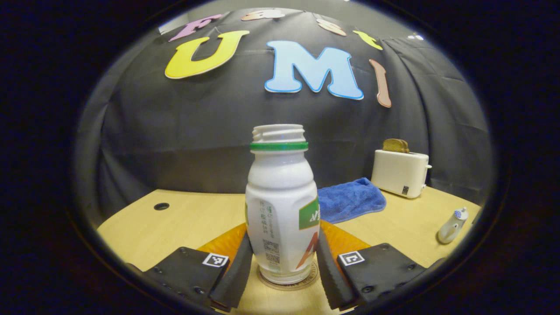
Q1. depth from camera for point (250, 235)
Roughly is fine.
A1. 10 cm.

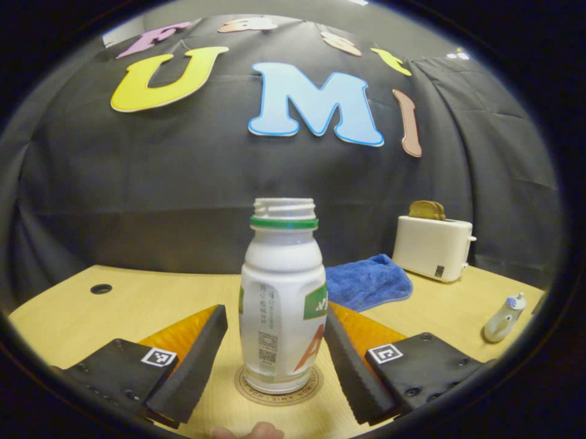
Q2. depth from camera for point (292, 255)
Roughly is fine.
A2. 9 cm.

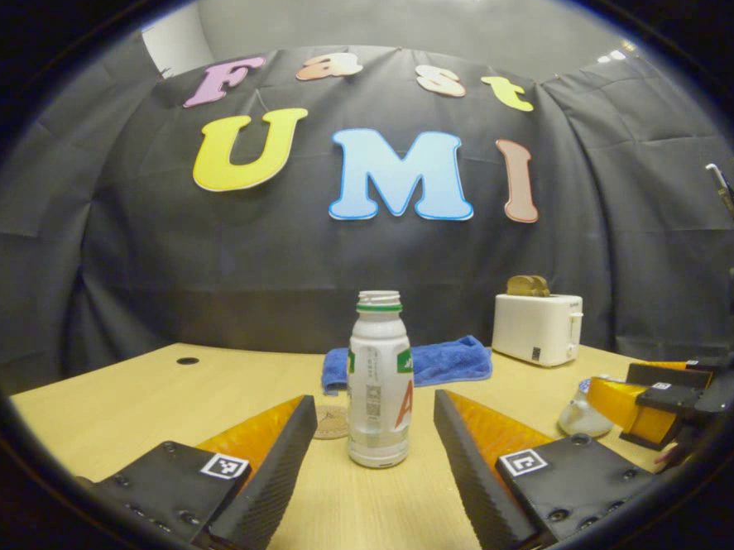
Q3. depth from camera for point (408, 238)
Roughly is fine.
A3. 61 cm.

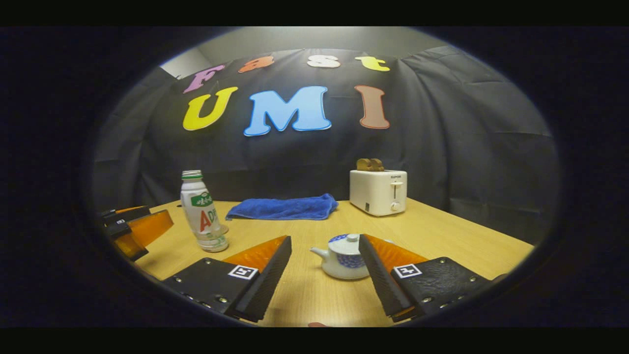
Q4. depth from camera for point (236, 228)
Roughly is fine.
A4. 37 cm.

